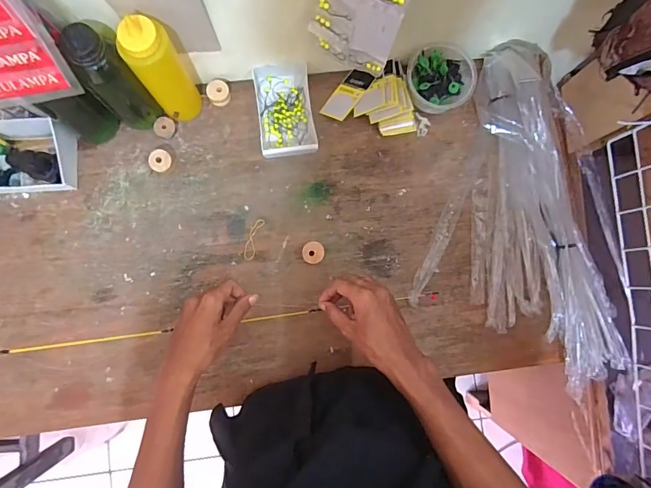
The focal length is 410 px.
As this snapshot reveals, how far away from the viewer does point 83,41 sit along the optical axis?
44.7cm

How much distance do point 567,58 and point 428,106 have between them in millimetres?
286

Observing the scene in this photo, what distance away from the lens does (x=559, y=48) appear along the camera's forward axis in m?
0.67

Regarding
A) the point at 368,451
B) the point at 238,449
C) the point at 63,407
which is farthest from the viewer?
the point at 63,407

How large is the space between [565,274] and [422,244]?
8.18 inches

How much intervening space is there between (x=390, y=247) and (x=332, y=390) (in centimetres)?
24.0

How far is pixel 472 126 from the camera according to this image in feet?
2.12

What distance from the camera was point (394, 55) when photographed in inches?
24.06

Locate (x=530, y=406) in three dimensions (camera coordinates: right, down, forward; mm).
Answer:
(462, 366, 923)

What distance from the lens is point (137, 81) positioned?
0.52 m

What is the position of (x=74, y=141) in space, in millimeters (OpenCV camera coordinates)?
(-376, -154, 604)

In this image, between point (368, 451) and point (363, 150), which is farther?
point (363, 150)

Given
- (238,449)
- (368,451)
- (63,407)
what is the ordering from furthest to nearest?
(63,407)
(238,449)
(368,451)

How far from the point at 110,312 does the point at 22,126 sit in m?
0.33

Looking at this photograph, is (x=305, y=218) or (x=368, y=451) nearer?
(x=368, y=451)

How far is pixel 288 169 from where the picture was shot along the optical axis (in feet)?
2.06

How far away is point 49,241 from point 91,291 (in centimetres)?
9.7

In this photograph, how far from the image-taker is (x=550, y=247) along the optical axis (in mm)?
603

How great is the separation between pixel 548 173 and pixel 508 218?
0.275 feet

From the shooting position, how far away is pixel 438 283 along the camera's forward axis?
62.0cm

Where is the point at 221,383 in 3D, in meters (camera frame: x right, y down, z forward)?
(-0.152, 0.203, 0.593)

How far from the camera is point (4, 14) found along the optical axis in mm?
369

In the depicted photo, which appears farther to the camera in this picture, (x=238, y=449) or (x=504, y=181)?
(x=504, y=181)
